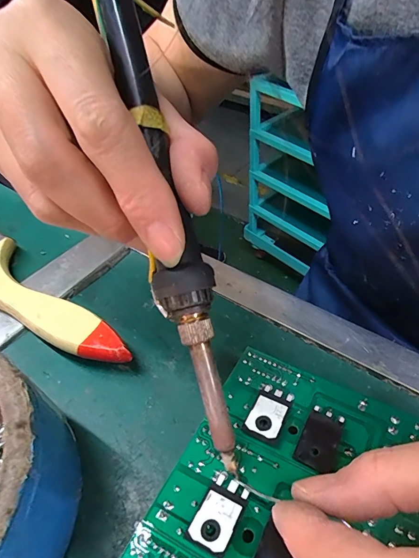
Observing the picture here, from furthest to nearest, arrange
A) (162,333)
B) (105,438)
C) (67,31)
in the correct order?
(162,333)
(105,438)
(67,31)

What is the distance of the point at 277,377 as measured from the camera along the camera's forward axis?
17.0 cm

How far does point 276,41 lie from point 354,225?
13.1 centimetres

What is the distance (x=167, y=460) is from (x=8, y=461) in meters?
0.075

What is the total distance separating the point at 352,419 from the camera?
0.497 feet

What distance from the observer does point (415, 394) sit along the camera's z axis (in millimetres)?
180

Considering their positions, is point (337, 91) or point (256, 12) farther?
point (256, 12)

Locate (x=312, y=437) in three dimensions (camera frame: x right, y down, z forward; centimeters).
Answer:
(4.3, 6.5, 14.2)

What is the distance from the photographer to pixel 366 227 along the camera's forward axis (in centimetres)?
22.2

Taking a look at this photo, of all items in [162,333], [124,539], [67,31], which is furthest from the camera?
[162,333]

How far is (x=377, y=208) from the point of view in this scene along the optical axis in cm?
20.7

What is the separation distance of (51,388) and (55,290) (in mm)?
66

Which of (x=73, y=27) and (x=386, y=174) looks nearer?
(x=73, y=27)

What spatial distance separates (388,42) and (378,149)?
0.046 metres

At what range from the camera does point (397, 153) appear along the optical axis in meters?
0.182

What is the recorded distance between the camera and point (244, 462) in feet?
0.467

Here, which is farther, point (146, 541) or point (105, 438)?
point (105, 438)

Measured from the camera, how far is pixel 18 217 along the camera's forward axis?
0.306m

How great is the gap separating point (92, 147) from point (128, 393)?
12.9cm

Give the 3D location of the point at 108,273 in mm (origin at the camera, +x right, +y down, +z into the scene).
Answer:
(-68, -2, 260)

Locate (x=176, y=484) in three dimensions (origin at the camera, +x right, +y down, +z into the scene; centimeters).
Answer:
(-1.2, 8.1, 13.9)

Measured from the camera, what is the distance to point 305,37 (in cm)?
23.3
